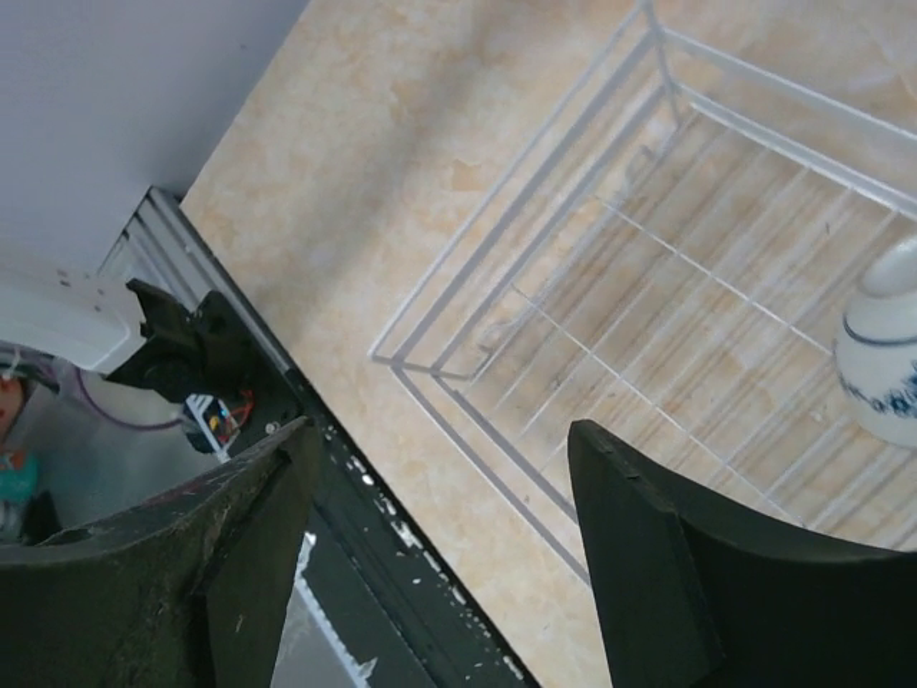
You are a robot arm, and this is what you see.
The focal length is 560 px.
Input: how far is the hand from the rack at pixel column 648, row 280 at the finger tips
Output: Looks like 302 mm.
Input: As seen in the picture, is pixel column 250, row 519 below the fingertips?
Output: Yes.
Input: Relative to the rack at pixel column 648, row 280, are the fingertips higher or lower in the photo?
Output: The fingertips are lower in the photo.
